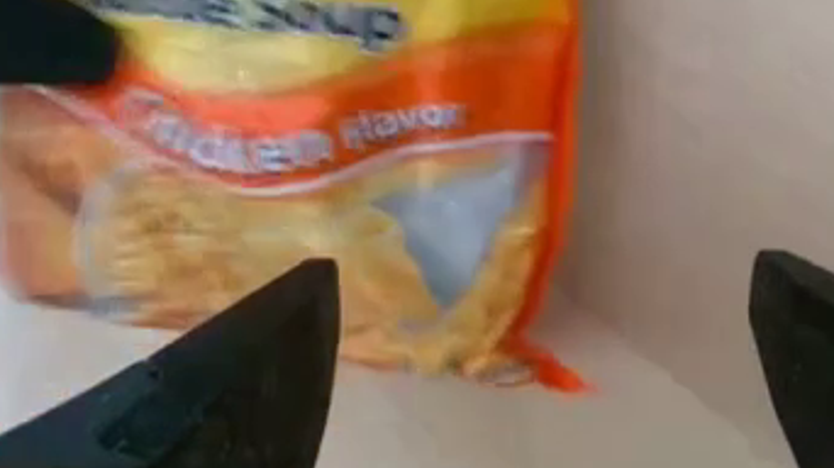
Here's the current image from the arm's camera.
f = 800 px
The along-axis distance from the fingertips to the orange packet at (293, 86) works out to 0.05 m.
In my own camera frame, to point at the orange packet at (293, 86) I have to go up.
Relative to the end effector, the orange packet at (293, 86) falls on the left.
